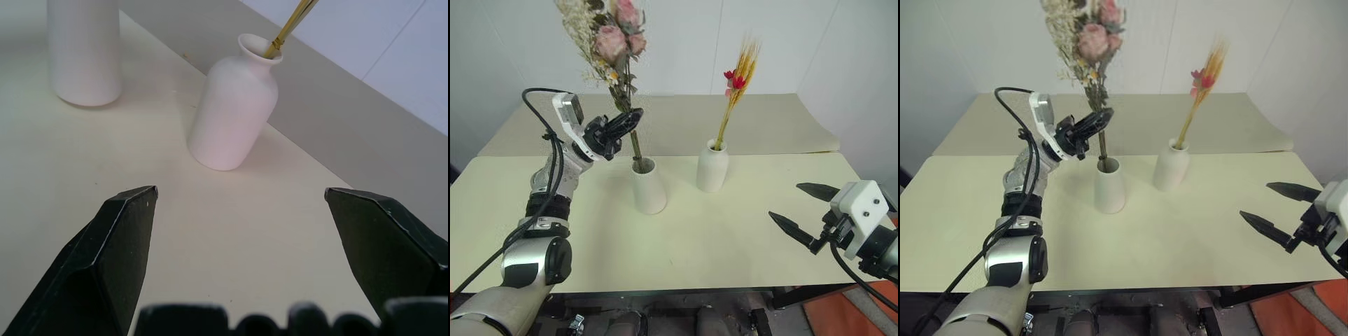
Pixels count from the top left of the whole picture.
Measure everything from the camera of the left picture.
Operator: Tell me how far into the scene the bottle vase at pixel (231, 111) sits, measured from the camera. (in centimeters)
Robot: 27.2 cm
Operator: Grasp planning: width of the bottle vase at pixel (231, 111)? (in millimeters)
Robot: 72 mm
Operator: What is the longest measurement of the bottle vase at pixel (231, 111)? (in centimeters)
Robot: 14.7 cm
